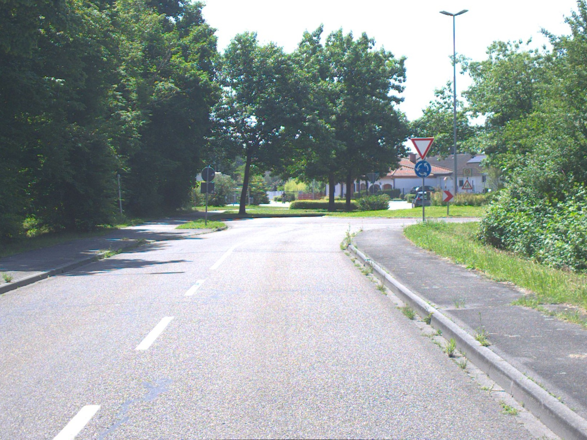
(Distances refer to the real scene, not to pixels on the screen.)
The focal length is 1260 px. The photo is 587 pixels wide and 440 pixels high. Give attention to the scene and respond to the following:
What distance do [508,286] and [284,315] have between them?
4.07 metres

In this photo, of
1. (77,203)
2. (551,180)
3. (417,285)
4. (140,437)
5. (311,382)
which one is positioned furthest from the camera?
(77,203)

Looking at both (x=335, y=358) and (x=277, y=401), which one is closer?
(x=277, y=401)

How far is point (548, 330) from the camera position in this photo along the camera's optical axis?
1239 cm

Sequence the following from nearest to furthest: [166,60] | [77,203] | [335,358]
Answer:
[335,358], [77,203], [166,60]

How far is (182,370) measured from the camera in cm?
1043

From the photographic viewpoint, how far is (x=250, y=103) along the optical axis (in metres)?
70.0

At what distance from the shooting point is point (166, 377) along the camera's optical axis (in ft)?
33.5

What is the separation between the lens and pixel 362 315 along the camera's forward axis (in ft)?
49.8

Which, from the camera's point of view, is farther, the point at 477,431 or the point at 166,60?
the point at 166,60

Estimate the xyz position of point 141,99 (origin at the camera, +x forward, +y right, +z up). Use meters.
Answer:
(60.89, -7.34, 5.78)

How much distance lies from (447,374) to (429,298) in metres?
5.97

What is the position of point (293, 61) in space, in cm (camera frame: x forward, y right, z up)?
(7067, 2, 888)

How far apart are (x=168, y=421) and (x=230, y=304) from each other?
8118 millimetres

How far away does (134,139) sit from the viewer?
191ft

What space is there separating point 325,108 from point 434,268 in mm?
48767

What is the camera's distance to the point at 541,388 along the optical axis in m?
8.98

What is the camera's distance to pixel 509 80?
261 feet

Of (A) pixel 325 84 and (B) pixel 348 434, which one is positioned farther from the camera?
(A) pixel 325 84

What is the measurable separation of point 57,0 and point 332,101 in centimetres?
4407

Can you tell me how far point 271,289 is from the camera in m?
18.7

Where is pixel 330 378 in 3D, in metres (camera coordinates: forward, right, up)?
(10.23, 0.30, -1.28)

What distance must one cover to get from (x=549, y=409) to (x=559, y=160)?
28.0 meters
